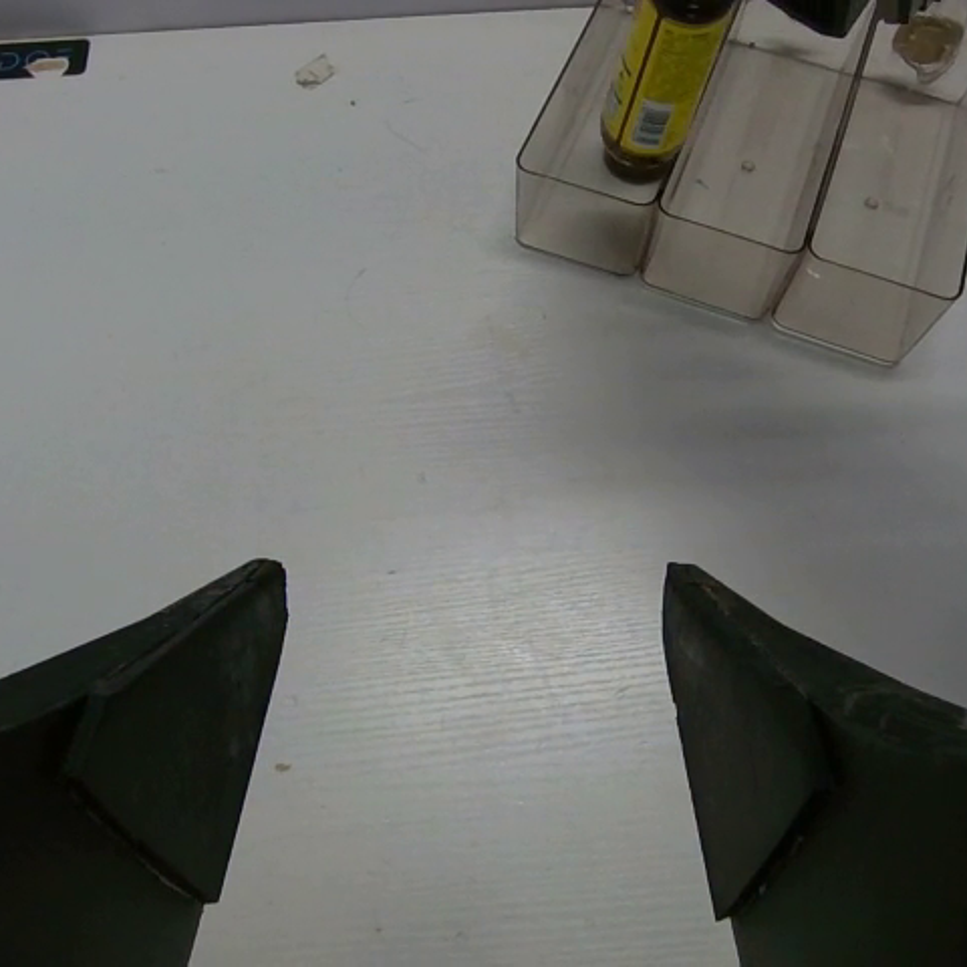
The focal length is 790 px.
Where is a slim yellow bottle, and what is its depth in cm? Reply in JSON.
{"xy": [677, 35], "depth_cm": 32.7}
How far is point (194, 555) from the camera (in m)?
0.392
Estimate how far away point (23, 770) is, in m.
0.069
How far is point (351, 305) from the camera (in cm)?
45.2
